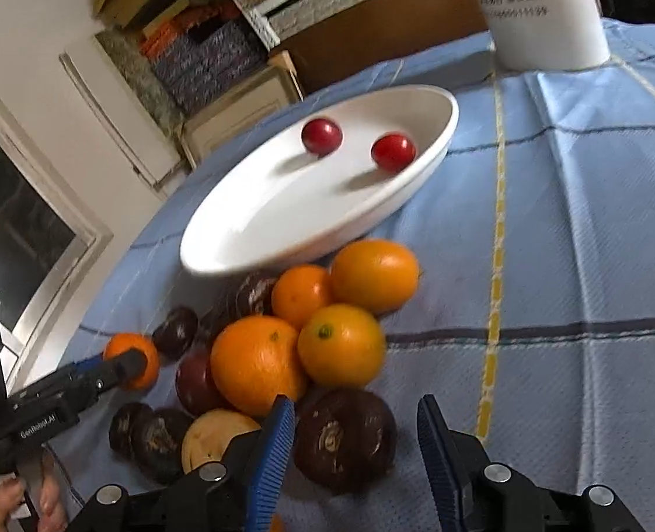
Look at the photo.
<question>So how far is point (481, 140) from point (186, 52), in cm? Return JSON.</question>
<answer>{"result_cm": 157.0}</answer>
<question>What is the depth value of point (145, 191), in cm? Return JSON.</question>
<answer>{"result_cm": 142.5}</answer>
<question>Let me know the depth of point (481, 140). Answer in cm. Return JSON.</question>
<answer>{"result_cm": 24.9}</answer>
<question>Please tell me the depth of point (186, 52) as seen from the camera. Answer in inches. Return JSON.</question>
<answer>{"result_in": 51.9}</answer>
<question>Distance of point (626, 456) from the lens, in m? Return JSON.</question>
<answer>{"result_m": 0.072}</answer>
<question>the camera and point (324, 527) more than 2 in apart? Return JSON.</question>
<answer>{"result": true}</answer>
